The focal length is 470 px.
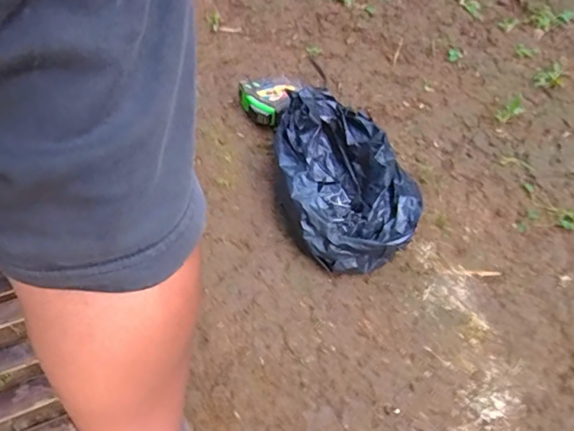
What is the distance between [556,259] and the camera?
1.751ft

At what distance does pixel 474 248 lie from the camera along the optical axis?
536 millimetres

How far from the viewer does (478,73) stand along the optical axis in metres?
0.70

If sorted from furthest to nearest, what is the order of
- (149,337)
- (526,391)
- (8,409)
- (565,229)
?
(565,229) → (526,391) → (8,409) → (149,337)

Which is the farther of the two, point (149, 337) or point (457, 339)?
point (457, 339)

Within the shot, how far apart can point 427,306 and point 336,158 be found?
0.668ft

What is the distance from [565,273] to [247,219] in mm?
358

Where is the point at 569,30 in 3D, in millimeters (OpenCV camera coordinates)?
(456, -299, 763)

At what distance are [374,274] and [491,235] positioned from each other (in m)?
0.15

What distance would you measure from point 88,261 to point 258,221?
34.1 cm

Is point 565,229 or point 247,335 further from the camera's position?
point 565,229

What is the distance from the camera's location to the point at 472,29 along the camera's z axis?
0.77m

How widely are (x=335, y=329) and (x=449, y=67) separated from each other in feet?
1.52

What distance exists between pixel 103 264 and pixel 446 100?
58.7 centimetres

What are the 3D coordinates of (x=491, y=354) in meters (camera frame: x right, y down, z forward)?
(0.202, 0.137, 0.464)

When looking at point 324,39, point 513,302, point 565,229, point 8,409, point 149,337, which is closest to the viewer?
point 149,337

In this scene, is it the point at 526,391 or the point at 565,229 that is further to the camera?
the point at 565,229

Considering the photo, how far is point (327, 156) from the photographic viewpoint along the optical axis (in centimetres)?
57.0

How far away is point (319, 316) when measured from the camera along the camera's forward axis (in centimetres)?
47.6

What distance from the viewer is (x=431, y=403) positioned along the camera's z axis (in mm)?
435

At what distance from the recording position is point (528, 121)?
64.0cm

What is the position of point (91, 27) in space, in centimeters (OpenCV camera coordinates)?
(-6.4, -6.2, 15.2)

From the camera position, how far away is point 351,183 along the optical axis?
562 mm
